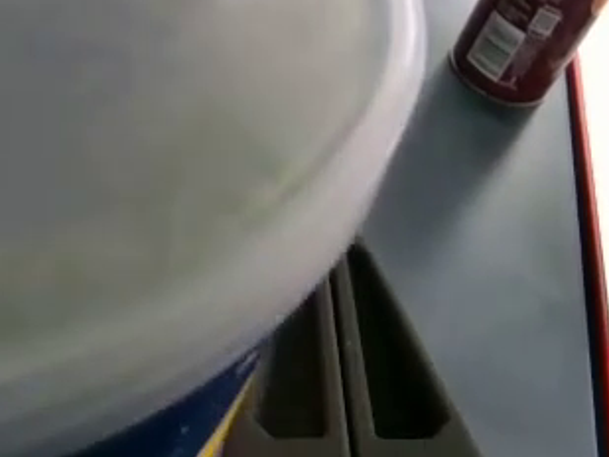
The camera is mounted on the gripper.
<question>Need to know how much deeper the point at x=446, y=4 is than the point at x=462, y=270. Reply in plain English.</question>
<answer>The point at x=446, y=4 is farther by 15.2cm.</answer>
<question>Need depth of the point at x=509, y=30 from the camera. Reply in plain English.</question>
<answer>Roughly 38.0cm.</answer>
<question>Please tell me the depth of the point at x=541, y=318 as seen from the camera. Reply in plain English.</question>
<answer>It's 29.6cm away.</answer>
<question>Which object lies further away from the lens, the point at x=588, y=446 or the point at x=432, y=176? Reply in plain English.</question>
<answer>The point at x=432, y=176.</answer>
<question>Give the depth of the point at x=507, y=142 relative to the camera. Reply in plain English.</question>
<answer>37.5cm from the camera.</answer>
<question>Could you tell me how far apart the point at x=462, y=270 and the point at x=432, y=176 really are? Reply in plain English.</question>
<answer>Roughly 6.1cm in a straight line.</answer>
